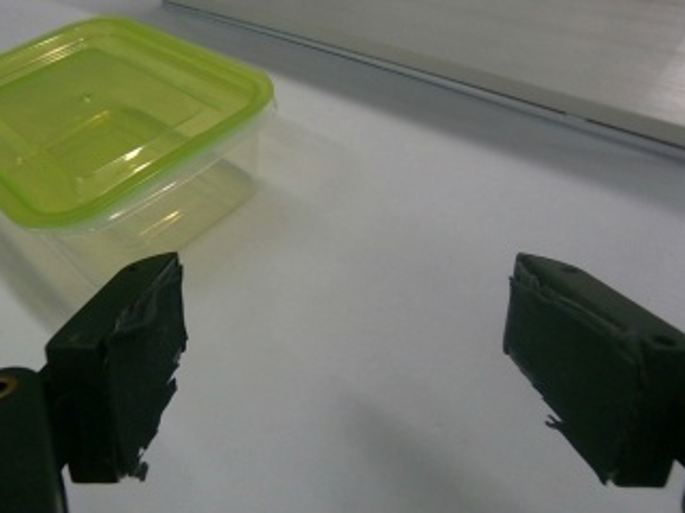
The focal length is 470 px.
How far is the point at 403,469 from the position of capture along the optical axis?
0.14 meters

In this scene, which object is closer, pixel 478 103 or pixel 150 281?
pixel 150 281

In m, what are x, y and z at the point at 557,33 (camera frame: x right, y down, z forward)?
(0.131, -0.137, 0.295)

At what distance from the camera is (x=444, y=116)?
25.9cm

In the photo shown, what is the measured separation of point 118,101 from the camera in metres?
0.23

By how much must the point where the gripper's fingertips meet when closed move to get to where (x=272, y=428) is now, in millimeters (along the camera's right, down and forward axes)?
(-22, 49, 36)

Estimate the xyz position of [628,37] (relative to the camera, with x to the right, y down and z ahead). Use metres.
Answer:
(0.168, -0.130, 0.287)

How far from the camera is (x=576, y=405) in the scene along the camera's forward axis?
8.0 centimetres

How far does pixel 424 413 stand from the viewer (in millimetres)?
152

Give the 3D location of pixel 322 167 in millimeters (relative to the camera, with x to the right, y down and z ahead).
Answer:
(-11, -45, 235)

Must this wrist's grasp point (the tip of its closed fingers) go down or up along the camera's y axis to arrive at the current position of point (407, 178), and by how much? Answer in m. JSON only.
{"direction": "up", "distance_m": 0.044}

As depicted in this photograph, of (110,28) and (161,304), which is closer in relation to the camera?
(161,304)

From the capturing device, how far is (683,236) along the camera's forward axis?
0.20 meters

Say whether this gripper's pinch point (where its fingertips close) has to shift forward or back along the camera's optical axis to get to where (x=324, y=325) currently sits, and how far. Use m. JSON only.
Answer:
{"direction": "forward", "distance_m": 0.061}

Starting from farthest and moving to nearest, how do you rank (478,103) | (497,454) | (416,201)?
1. (478,103)
2. (416,201)
3. (497,454)

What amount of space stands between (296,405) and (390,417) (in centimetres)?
3.1

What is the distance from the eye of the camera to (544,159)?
233 millimetres

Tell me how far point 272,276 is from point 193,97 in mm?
98

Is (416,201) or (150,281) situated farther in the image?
(416,201)

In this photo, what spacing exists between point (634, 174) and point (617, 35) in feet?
0.39

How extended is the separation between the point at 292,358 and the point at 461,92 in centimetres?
19.0

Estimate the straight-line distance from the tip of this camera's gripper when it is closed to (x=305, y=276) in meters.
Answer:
0.08

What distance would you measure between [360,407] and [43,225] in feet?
0.40

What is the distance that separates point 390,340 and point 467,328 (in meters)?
0.03

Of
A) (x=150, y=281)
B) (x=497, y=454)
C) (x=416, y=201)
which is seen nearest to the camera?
(x=150, y=281)

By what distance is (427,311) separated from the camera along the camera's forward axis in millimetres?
178

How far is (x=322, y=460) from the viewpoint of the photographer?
5.60 inches
